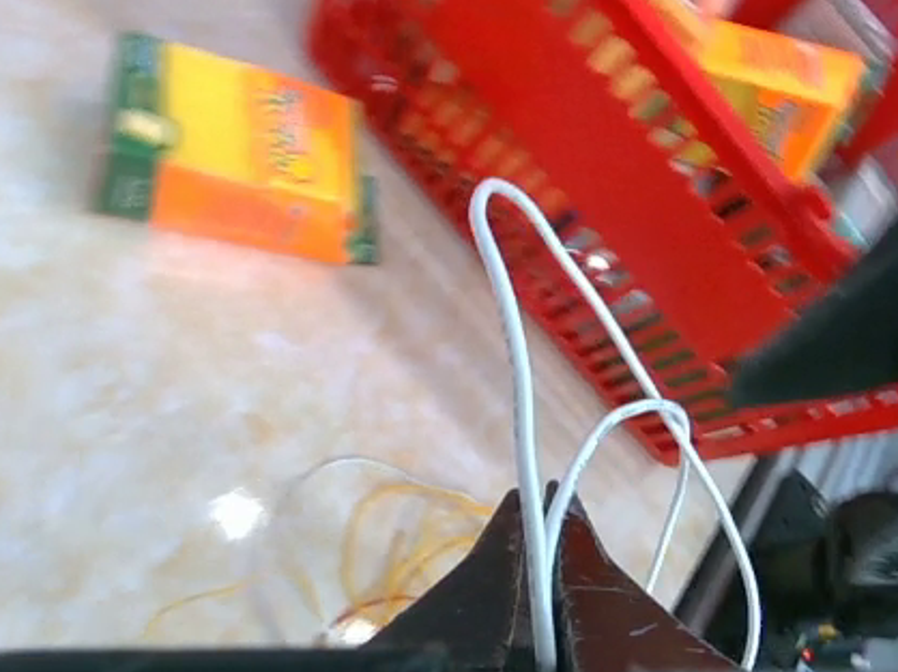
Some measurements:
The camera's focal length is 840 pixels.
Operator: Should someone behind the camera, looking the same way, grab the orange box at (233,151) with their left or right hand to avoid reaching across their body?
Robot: left
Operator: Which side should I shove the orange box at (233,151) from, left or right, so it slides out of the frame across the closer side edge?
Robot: right
